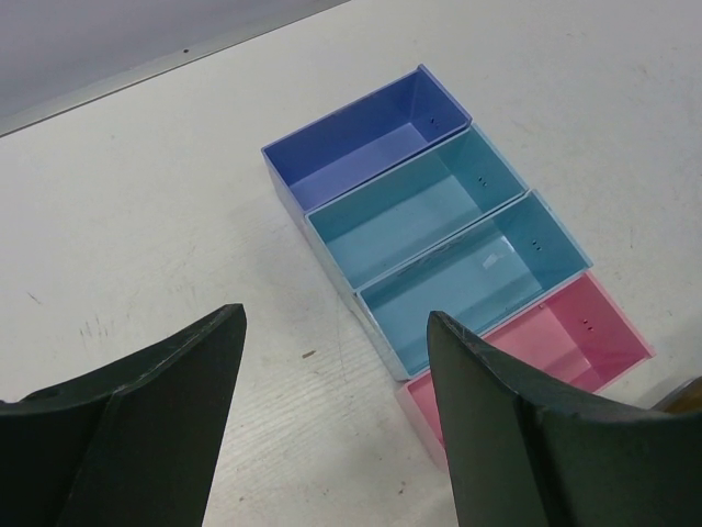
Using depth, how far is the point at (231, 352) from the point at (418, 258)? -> ~21.2 cm
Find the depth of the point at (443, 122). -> ~39.8 cm
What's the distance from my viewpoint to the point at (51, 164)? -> ~43.7 cm
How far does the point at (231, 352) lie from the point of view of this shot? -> ~13.6 cm
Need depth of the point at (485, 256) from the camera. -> ~40.0 cm
